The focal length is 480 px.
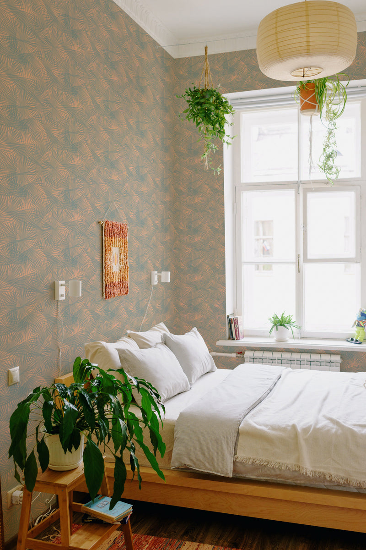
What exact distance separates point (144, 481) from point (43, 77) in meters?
2.23

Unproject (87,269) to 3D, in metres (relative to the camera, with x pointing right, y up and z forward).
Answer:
(-0.60, 0.03, 3.02)

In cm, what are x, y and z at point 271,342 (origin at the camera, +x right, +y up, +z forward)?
(81, -61, 438)

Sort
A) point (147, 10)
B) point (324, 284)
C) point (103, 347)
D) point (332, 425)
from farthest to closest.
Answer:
point (324, 284) > point (147, 10) > point (103, 347) > point (332, 425)

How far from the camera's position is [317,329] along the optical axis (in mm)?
4516

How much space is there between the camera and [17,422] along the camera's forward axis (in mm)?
1749

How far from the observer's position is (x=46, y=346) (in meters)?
2.61

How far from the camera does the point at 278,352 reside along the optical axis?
14.2ft

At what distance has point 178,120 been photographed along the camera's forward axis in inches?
177

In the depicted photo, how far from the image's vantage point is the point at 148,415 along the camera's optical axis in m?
2.02

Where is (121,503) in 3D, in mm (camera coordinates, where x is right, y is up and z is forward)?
(-270, -999, 2098)

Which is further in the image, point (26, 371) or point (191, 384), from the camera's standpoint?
point (191, 384)

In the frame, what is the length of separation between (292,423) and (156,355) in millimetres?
921

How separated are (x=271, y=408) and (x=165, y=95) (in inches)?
116

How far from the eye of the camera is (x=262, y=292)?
4.69m

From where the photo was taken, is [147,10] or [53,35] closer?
[53,35]

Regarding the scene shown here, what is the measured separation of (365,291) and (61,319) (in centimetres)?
285

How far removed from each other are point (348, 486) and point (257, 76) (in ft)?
11.2

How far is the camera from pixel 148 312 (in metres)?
3.93

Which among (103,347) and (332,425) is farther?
(103,347)

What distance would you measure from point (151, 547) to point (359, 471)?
3.52 ft

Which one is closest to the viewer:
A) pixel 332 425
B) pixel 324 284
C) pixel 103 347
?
pixel 332 425

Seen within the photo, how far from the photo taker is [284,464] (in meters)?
2.27
